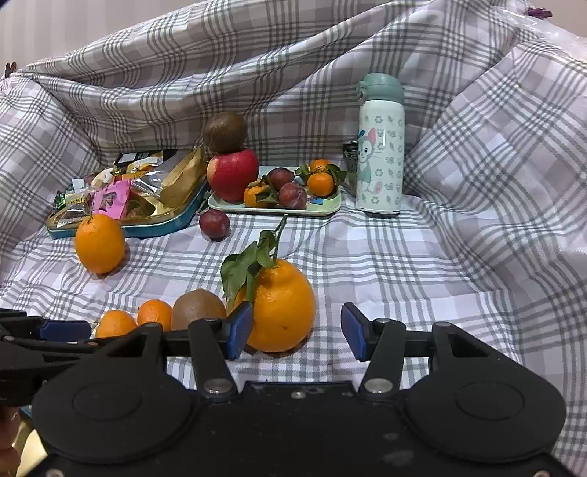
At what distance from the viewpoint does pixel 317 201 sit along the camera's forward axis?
0.38 metres

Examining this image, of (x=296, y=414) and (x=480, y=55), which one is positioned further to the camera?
(x=480, y=55)

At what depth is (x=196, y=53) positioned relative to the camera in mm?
354

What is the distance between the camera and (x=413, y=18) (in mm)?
254

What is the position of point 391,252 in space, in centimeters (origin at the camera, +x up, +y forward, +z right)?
(-1.2, 30.1, 10.3)

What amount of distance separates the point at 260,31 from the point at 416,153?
307 millimetres

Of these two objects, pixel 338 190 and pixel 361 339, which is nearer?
pixel 361 339

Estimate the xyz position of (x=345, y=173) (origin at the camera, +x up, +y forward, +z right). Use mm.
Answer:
(104, 406, 68)

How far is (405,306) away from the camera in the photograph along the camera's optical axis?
0.772 ft

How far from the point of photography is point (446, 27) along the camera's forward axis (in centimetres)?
24.8

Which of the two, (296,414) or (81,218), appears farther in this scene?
(81,218)

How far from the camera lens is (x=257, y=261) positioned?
173 millimetres

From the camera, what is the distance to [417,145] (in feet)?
1.17

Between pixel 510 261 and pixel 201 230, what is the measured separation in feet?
1.10

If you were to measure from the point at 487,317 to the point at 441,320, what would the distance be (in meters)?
0.05

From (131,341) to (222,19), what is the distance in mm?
426

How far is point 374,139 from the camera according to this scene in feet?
1.06

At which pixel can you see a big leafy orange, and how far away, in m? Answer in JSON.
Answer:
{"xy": [282, 308], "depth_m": 0.177}
